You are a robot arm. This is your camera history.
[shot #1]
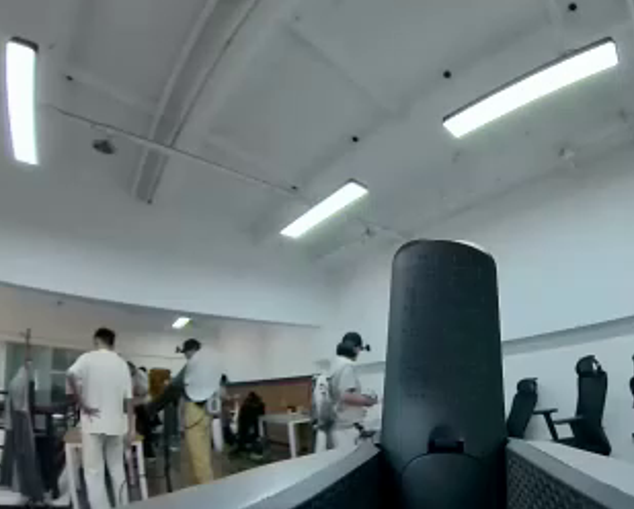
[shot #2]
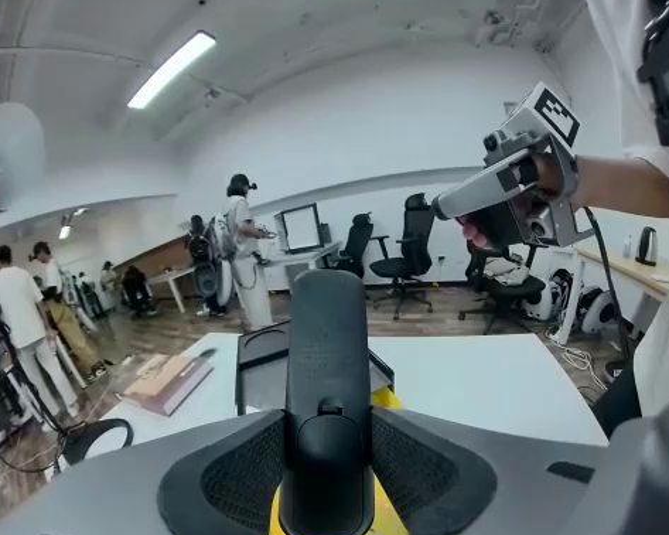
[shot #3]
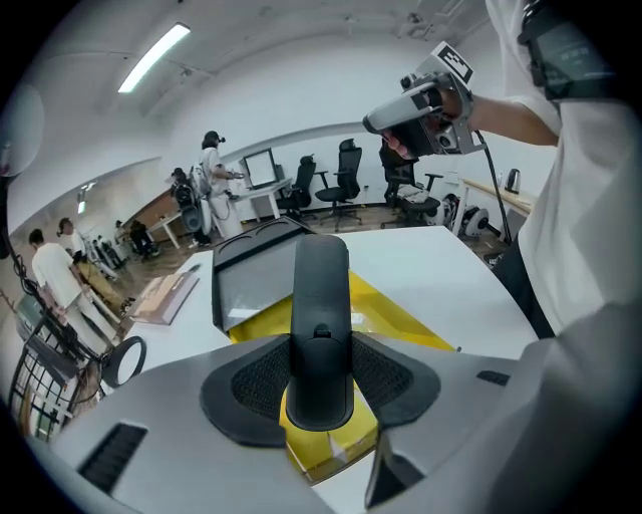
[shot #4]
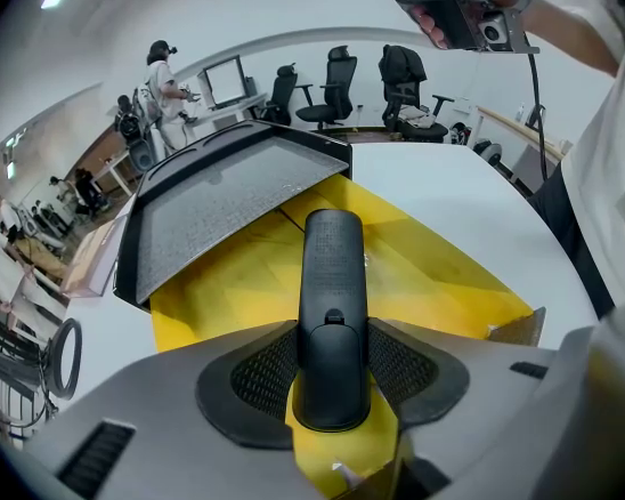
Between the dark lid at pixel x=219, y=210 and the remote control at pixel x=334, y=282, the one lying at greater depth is the dark lid.
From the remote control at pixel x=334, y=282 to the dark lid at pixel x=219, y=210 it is 0.4 ft.
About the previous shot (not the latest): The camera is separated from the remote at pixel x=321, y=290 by 0.4 ft.
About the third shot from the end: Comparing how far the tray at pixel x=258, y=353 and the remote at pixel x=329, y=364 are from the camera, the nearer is the remote.
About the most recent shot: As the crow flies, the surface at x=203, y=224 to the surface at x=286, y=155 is 0.4 ft.
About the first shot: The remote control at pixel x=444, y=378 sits 0.3 ft from the camera.
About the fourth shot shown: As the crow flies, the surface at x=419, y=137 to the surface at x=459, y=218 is 5.0 ft.
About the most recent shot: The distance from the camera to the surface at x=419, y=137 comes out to 3.7 ft.
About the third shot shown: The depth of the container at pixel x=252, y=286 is 0.7 ft.
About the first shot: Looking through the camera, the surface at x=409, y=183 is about 10.9 ft away.
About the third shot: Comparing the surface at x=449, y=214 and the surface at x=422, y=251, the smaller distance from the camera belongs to the surface at x=422, y=251.
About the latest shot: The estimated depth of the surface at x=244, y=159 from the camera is 0.6 ft.
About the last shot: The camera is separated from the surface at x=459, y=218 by 0.5 ft.
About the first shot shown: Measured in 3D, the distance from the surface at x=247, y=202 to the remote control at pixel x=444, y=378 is 13.6 ft.
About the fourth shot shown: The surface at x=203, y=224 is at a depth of 0.4 ft.
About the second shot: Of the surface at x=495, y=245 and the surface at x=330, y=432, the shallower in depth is the surface at x=330, y=432.
